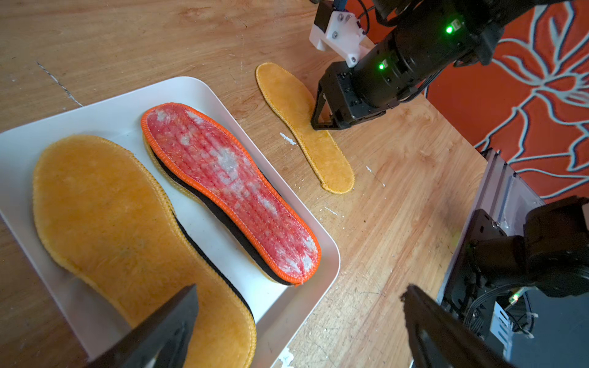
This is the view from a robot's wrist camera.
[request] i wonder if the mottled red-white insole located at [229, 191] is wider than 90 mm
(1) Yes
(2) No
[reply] 2
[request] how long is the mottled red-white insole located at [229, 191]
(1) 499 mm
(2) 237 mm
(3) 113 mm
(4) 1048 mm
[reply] 2
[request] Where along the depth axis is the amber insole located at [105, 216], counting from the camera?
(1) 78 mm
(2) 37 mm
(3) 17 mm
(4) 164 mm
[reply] 4
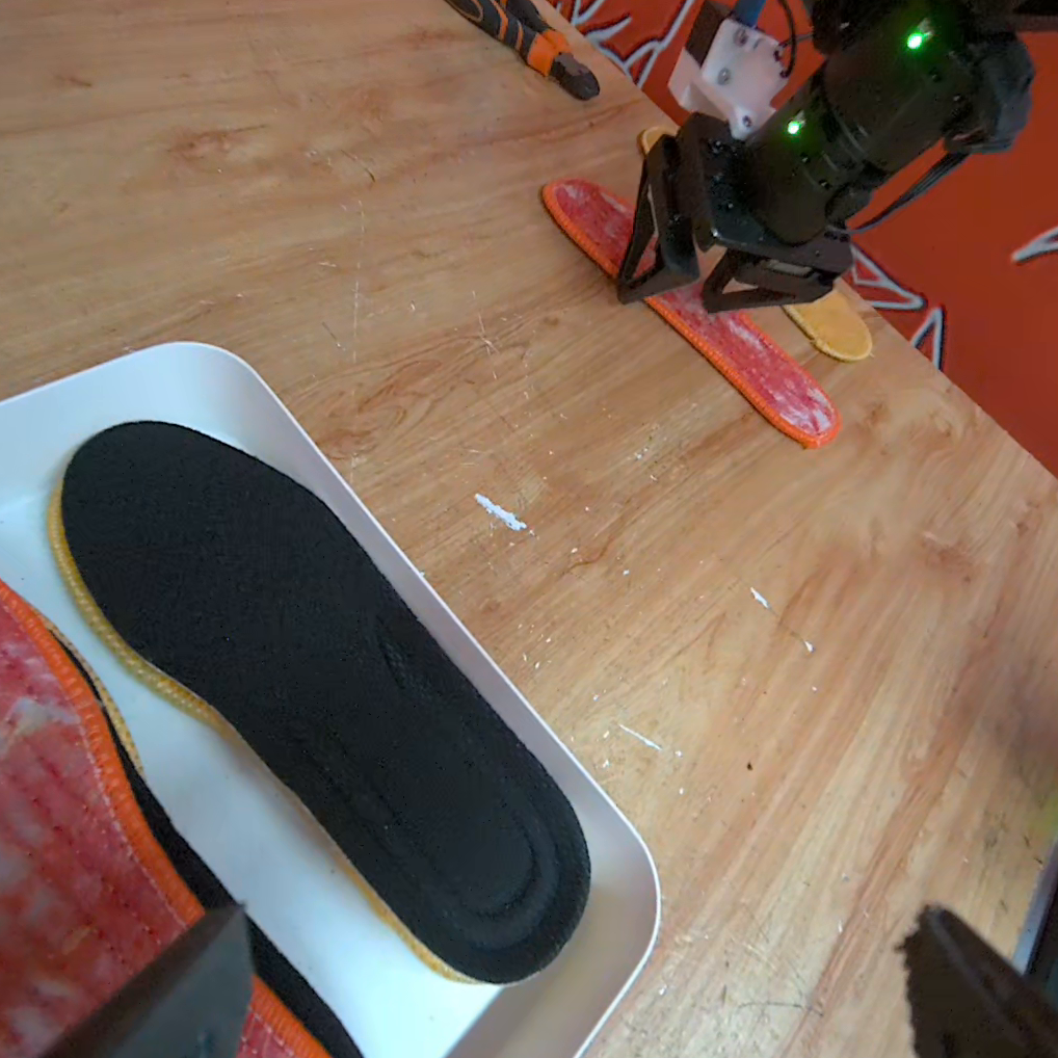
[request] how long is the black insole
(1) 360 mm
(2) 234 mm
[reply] 2
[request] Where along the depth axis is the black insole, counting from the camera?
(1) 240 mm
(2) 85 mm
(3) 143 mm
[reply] 1
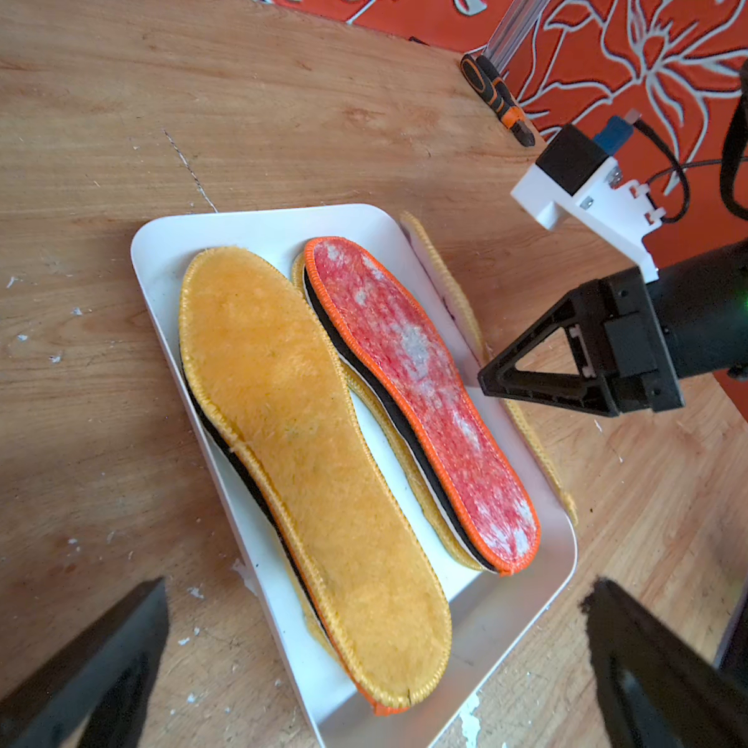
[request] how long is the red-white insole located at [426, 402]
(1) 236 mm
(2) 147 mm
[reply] 1
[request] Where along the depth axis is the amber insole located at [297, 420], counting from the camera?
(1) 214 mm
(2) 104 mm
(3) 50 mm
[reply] 1
